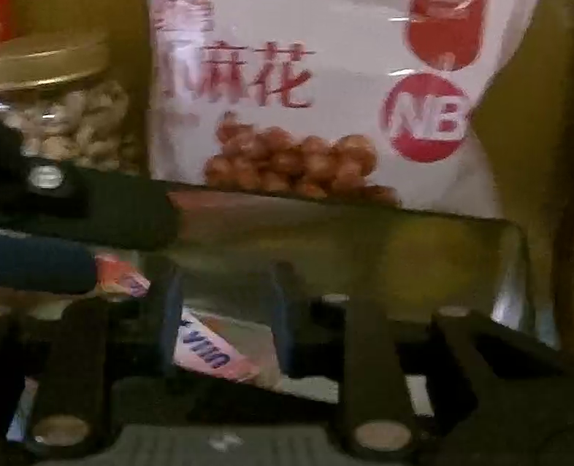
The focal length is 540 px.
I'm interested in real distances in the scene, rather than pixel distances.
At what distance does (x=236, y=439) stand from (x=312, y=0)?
0.764 feet

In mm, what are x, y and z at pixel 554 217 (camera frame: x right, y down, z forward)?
(165, -4, 307)

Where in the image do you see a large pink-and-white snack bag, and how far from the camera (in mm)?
(337,49), 248 mm

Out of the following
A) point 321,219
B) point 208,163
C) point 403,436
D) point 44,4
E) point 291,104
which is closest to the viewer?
point 403,436

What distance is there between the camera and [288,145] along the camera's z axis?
261 mm

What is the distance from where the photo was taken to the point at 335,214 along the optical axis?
0.234 metres

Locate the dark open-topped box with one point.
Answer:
(454, 239)

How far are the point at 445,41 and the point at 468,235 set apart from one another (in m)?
0.096

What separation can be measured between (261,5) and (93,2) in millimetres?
161

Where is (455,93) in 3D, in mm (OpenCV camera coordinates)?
(80, -63, 241)

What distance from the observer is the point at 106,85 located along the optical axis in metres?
0.295

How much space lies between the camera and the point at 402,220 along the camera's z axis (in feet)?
0.753

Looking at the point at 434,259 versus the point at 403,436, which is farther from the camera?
the point at 434,259

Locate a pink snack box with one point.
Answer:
(209,351)

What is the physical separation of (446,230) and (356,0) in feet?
0.389

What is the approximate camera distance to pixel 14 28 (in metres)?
0.369

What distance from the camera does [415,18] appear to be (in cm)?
24.5

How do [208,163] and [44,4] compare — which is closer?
[208,163]

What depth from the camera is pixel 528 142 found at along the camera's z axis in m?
0.293

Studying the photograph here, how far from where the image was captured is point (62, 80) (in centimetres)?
26.8
